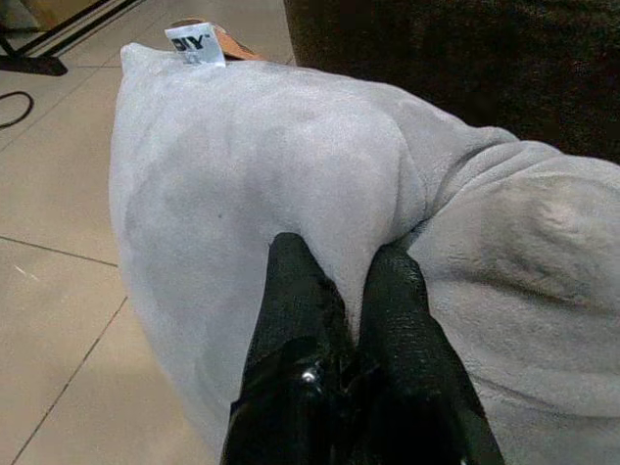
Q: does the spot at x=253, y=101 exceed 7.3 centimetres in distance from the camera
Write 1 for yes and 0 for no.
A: 1
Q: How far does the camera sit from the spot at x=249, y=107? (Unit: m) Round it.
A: roughly 0.11 metres
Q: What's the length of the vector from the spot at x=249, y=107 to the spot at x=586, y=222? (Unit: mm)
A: roughly 84 millimetres
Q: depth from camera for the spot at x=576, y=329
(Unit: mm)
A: roughly 68 millimetres
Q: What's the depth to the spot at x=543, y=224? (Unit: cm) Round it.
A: roughly 7 centimetres
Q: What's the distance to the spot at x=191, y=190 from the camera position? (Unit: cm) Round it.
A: roughly 12 centimetres
